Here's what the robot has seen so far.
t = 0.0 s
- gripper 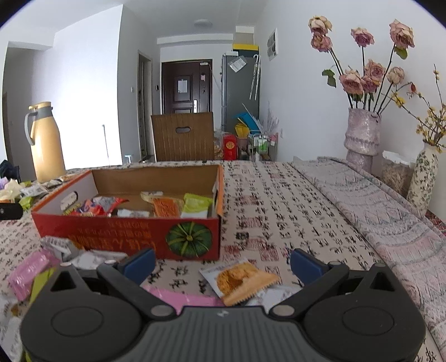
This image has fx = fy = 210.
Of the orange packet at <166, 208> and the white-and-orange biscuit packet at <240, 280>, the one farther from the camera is the orange packet.
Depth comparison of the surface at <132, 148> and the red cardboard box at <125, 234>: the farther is the surface at <132, 148>.
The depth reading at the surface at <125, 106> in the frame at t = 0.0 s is 2551 mm.
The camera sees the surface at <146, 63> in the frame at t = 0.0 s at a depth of 3199 mm.
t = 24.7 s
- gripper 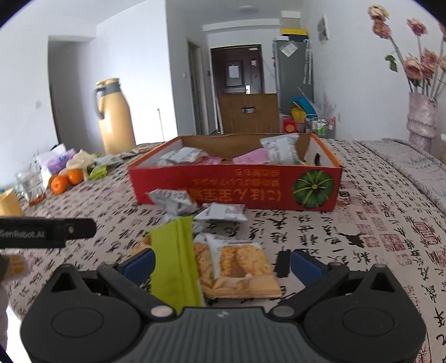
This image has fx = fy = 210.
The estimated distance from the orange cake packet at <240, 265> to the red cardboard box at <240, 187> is 133 mm.
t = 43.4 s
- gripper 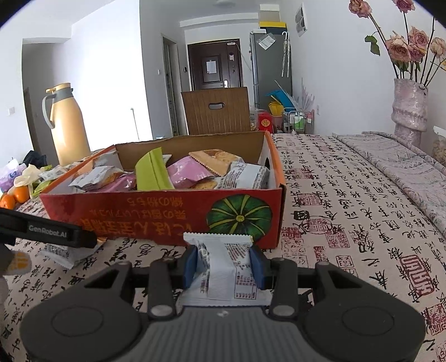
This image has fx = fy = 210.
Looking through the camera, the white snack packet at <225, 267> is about 114 mm away.
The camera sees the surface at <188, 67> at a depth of 3875 mm.
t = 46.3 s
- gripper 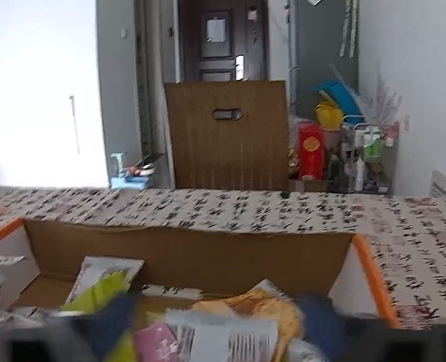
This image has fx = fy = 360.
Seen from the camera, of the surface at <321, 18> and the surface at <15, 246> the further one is the surface at <321, 18>.
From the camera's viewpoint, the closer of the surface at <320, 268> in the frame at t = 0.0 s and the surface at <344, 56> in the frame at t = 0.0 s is the surface at <320, 268> in the frame at t = 0.0 s.
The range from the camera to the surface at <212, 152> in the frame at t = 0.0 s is 1265 mm.
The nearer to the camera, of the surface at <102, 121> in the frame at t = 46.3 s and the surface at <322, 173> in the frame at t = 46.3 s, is the surface at <322, 173> in the frame at t = 46.3 s.
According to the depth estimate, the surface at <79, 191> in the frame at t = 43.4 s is 273 mm from the camera.
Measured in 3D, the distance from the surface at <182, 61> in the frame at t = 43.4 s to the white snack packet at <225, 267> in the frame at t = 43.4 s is 4597 mm.
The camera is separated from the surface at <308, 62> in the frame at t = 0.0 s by 1088 mm.
